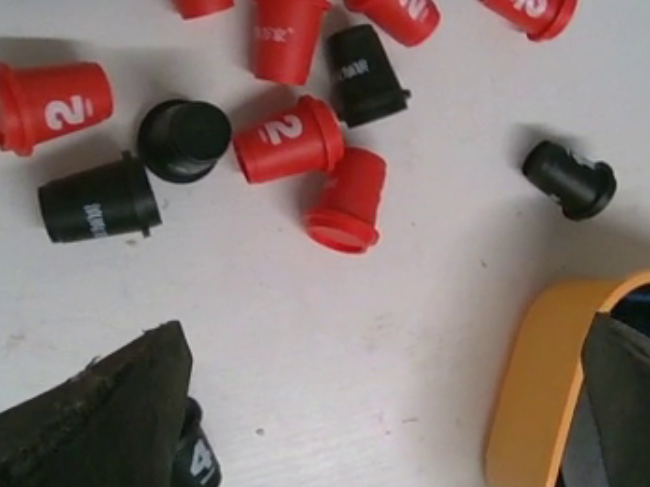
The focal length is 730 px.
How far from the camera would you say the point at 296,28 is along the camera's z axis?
31.4cm

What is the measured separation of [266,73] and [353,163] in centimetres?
5.7

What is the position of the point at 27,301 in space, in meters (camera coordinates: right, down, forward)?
(-0.124, 0.024, 0.305)

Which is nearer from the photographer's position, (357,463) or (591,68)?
(357,463)

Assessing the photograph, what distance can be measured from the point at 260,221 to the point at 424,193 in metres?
0.091

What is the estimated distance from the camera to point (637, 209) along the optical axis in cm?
44.3

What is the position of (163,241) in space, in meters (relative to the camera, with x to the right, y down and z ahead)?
(-0.072, -0.001, 0.326)

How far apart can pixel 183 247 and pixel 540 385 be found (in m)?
0.190

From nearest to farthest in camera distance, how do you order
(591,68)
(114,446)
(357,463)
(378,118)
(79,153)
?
(114,446), (79,153), (378,118), (357,463), (591,68)

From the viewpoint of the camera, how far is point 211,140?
0.291 metres

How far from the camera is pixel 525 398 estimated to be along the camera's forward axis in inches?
14.90

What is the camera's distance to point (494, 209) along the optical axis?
0.399 m

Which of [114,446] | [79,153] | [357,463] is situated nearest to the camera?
[114,446]

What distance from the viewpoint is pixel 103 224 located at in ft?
0.953

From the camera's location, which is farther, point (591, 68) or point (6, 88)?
point (591, 68)

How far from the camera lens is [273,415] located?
13.99 inches

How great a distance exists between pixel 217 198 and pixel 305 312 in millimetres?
71

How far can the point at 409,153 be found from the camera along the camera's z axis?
374mm

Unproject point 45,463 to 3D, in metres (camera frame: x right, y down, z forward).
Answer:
(-0.035, 0.028, 0.093)

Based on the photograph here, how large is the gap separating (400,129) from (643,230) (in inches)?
7.17

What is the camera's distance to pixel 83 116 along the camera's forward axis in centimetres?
28.6

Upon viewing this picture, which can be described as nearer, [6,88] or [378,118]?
[6,88]

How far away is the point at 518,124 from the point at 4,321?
0.904 ft
